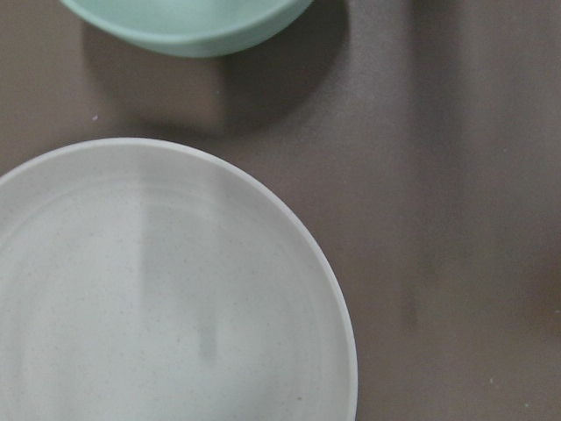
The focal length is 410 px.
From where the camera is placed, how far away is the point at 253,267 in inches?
7.58

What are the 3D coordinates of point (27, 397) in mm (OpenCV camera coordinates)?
(-123, 91, 194)

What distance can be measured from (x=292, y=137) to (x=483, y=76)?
3.74 inches

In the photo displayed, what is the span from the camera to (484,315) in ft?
0.614

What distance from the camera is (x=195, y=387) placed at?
0.192 meters

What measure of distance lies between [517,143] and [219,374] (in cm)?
17.7

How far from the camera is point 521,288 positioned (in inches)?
7.34

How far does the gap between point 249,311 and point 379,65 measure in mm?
134

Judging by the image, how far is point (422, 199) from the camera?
19.1 cm

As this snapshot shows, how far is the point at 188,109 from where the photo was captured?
20.1cm

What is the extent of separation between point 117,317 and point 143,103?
0.349 ft

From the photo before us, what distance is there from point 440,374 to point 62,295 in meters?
0.184

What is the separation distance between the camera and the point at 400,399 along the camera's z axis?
0.617 ft

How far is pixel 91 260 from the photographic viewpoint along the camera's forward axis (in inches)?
7.80

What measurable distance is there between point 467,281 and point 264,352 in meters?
0.100

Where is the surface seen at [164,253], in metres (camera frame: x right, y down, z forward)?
(-0.057, 0.021, 0.196)

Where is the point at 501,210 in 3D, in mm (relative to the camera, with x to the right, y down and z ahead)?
(103, 0, 189)

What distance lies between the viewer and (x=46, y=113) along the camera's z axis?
206 millimetres
